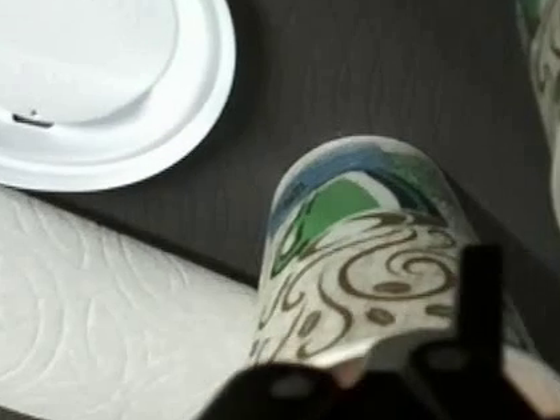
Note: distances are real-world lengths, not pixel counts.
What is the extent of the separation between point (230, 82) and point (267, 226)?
0.168ft

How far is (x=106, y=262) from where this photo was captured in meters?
0.31

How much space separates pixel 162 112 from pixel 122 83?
0.045ft

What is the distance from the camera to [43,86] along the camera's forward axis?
297 mm

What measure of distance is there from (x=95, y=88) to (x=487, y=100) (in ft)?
0.39

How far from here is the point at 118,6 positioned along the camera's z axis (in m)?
0.28

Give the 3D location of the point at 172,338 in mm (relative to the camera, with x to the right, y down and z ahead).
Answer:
(-31, 39, 310)

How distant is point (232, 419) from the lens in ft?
0.37

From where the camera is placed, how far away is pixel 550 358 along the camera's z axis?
1.215 feet

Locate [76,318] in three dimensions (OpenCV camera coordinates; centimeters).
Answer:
(-5.7, 3.1, 30.2)

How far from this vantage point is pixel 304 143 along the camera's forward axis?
314 millimetres

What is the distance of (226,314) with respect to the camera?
31.9 cm

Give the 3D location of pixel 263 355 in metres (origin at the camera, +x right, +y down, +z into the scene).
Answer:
(-0.003, 0.036, 0.246)

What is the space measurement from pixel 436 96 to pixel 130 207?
102 mm

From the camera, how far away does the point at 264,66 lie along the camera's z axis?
0.979 ft

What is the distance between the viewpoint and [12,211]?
299 mm

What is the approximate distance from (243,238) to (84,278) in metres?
0.05
